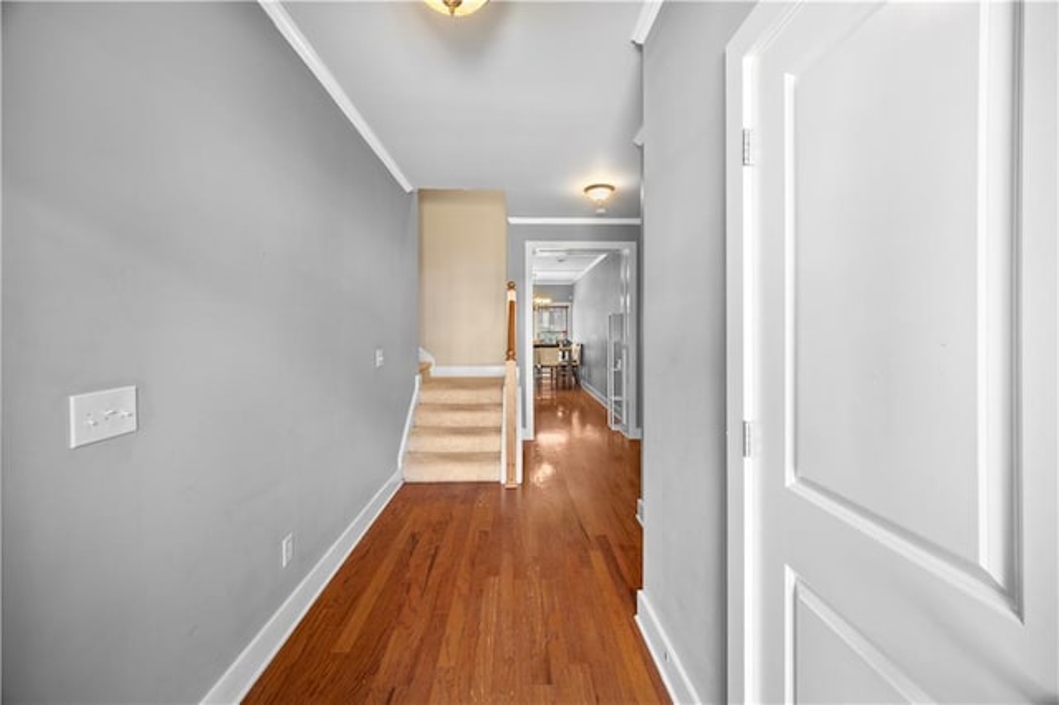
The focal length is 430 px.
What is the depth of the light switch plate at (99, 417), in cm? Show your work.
Endpoints: (68, 417), (137, 417)
Actual size ≈ 16.1 cm
Size in pixels = 137 − 68 = 69 px
Distance from the camera = focal length × actual size ÷ size in pixels = 430 × 16.1 ÷ 69 = 100.3 cm
